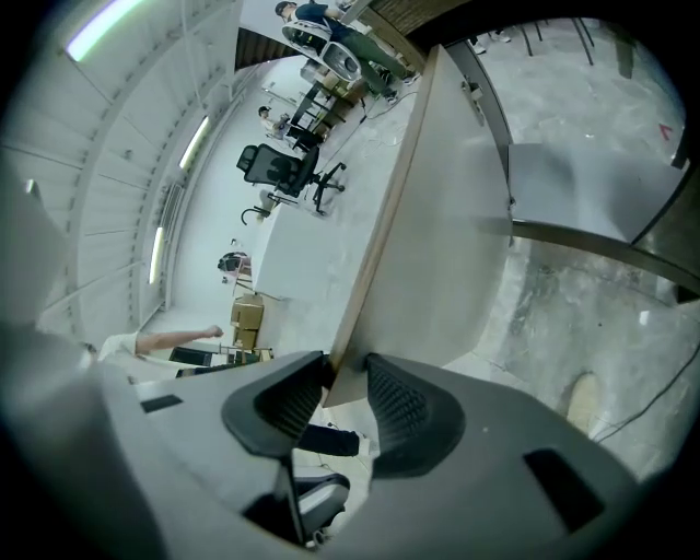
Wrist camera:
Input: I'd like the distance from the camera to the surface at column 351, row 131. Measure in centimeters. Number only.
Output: 200.8
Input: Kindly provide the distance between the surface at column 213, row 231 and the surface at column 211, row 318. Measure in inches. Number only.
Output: 86.8
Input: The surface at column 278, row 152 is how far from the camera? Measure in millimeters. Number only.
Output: 1653
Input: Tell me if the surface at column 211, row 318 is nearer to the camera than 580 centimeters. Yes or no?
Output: yes
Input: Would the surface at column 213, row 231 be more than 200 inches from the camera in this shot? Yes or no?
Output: no
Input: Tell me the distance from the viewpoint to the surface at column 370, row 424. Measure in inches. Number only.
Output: 29.2
